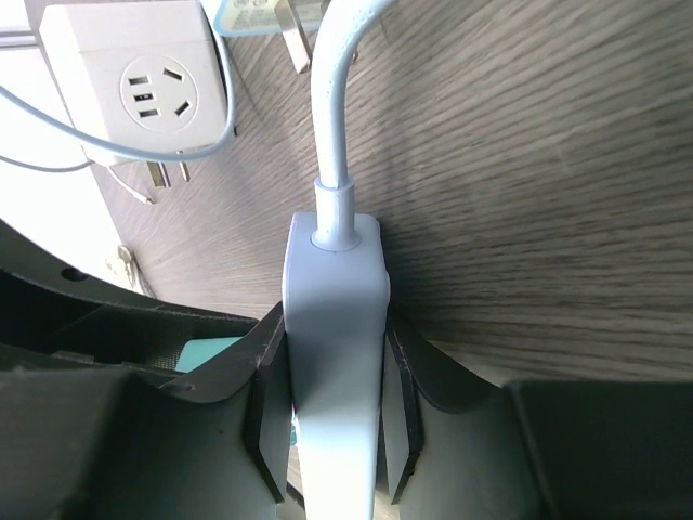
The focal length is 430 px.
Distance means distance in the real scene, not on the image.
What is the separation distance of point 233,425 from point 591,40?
88 mm

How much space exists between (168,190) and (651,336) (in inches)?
13.75

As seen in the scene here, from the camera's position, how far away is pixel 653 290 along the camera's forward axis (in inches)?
3.08

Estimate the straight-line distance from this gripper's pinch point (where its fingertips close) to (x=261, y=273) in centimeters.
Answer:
10.5

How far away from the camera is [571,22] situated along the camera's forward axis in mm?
74

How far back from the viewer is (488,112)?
9.3 centimetres

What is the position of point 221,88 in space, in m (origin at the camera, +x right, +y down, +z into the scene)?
(-0.057, -0.077, 0.190)

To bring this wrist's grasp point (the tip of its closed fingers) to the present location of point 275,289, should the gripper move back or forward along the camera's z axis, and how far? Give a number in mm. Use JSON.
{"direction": "forward", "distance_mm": 85}

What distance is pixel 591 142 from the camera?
0.078 metres

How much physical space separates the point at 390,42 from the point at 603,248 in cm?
7.1

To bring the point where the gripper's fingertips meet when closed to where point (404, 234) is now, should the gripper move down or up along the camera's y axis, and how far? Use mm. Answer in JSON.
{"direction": "up", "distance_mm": 26}

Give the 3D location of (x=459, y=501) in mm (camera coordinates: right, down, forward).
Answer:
(16, 34, 60)

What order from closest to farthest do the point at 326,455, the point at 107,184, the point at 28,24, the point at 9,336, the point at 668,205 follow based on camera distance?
the point at 668,205 → the point at 326,455 → the point at 9,336 → the point at 107,184 → the point at 28,24

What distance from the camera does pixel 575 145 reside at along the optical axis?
0.080m

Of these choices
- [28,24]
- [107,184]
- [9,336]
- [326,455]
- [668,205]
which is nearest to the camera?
[668,205]

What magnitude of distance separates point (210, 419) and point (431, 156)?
8.3 centimetres

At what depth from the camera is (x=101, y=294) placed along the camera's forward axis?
163 mm

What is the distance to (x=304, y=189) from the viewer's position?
0.554 feet

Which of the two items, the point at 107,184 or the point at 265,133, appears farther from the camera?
the point at 107,184

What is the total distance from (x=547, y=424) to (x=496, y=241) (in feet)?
0.235

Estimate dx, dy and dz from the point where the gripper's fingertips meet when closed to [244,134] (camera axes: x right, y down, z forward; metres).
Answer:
(-0.046, -0.076, 0.048)

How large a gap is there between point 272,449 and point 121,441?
0.222ft

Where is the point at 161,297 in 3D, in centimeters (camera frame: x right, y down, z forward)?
(-26.9, 5.5, 61.0)

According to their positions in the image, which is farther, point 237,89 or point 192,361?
point 237,89

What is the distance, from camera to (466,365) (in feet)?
0.421

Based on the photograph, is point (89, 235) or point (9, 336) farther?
point (89, 235)

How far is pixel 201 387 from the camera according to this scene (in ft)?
0.234
